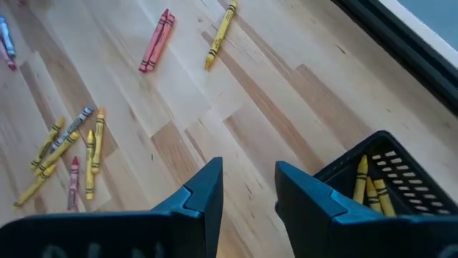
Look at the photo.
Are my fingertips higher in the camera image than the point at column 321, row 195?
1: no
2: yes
2

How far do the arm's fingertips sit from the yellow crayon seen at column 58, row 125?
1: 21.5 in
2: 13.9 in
2

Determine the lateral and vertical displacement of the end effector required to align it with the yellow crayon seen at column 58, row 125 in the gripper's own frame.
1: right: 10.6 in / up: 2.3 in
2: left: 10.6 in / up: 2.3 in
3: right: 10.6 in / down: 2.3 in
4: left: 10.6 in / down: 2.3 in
4

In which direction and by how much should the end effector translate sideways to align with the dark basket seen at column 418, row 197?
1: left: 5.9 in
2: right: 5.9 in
2

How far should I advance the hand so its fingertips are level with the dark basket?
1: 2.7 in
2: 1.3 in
1

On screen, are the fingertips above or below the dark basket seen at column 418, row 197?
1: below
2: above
2

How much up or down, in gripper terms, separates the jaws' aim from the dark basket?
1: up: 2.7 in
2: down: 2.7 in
2

